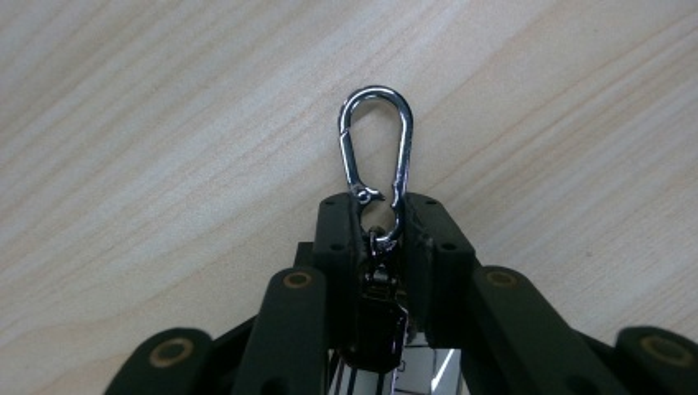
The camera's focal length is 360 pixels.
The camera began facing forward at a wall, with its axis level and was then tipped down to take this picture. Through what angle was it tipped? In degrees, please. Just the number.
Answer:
88
